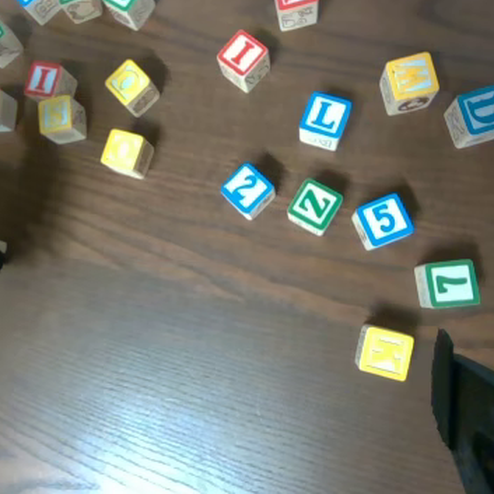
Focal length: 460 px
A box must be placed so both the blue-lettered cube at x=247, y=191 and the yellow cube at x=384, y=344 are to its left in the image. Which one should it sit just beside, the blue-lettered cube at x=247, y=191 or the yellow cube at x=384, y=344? the yellow cube
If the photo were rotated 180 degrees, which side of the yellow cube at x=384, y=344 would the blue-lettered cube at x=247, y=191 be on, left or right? right
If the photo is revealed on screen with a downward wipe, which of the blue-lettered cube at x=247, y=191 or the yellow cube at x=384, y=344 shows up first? the blue-lettered cube
